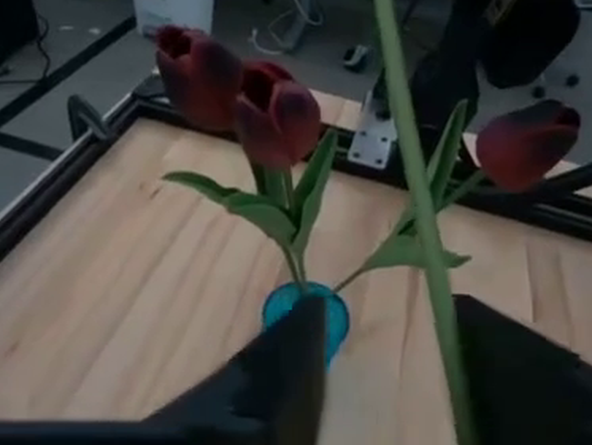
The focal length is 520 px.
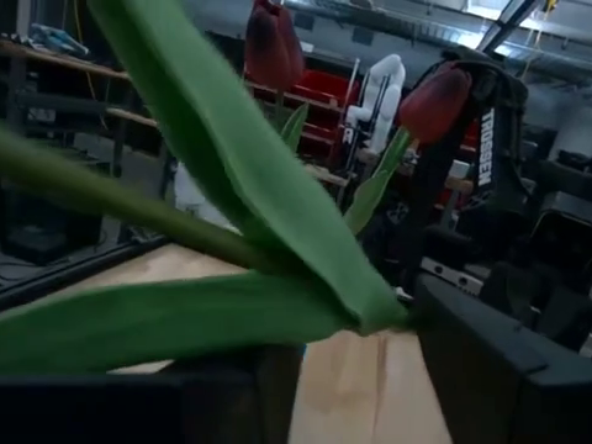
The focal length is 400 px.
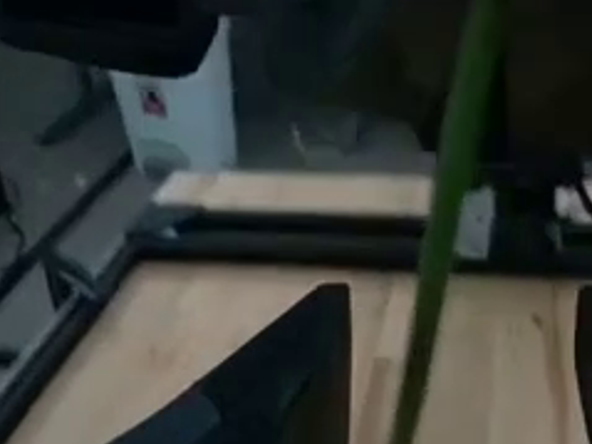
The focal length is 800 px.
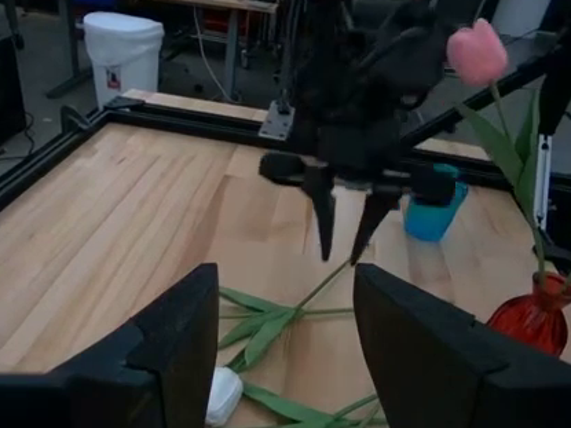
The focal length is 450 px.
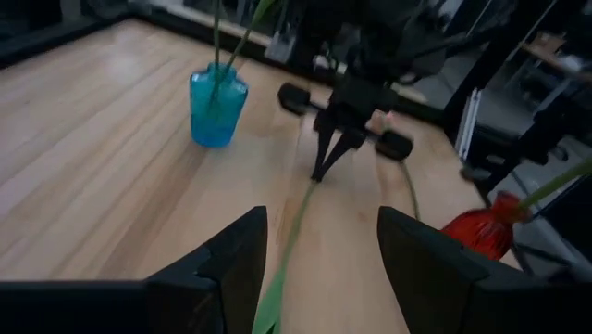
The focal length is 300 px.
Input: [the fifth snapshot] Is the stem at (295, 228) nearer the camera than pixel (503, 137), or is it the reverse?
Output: the stem at (295, 228)
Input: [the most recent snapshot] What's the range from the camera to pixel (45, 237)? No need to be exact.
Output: 240mm
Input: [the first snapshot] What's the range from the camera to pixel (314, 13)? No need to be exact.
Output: 3087mm
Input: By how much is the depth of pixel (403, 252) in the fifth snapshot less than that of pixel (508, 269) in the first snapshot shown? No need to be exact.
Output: 495mm
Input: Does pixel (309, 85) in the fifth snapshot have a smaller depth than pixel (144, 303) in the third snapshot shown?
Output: yes
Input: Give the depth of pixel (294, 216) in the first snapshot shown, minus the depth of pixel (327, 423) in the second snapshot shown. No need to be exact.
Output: -112mm
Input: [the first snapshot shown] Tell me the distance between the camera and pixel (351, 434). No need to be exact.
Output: 418mm
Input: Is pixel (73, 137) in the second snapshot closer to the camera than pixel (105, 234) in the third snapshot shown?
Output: no
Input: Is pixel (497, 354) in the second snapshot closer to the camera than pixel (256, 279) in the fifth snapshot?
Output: yes
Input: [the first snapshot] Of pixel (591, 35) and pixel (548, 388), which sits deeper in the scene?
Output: pixel (591, 35)
